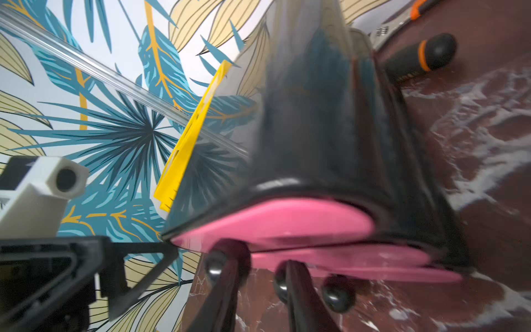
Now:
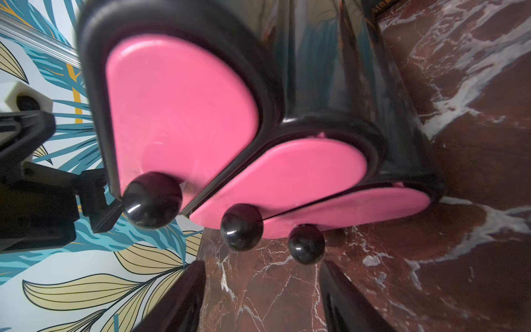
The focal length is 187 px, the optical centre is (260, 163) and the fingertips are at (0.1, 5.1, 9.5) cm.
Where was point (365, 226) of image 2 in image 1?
[392, 282]
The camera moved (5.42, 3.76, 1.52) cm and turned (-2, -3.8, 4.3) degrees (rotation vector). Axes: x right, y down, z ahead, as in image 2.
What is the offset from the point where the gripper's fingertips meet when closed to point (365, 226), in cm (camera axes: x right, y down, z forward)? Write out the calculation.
In image 1: (392, 282)
Lens distortion: small
Without the rotation = (392, 282) rotated by (2, 3.8, -4.3) degrees = (417, 268)
Shift in x = 417 - 365 = 52 px
Pixels from centre = 417 - 260 = 157 px
Depth = (focal length * move right - pixels from centre * move ahead) / shift = (187 * 5.42 - 157 * 1.52) / 52 = (1013.54 - 238.64) / 52 = 774.9 / 52 = 14.9 cm
Right of the camera ≈ 8.4 cm
Down from the camera ≈ 4.7 cm
From the fingertips = (right, down, depth) - fingertips = (8.4, 4.7, 14.9) - (0.1, 5.1, 9.5) = (8.3, -0.4, 5.4) cm
Is that point where the fingertips would close? no
